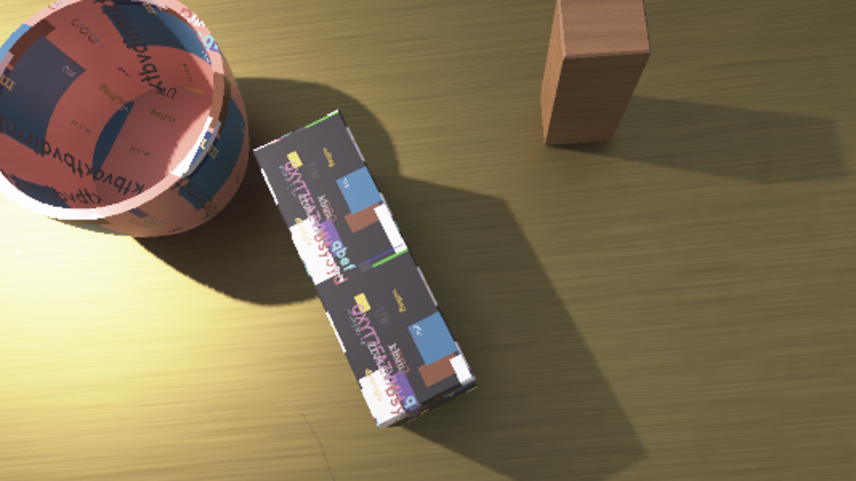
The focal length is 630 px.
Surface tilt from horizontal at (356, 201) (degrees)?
Approximately 0°

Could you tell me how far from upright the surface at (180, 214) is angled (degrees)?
Approximately 10°

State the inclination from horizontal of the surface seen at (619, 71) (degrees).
Approximately 90°

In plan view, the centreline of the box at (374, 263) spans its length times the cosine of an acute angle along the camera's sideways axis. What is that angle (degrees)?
Approximately 64°

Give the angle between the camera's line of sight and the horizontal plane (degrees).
Approximately 73°

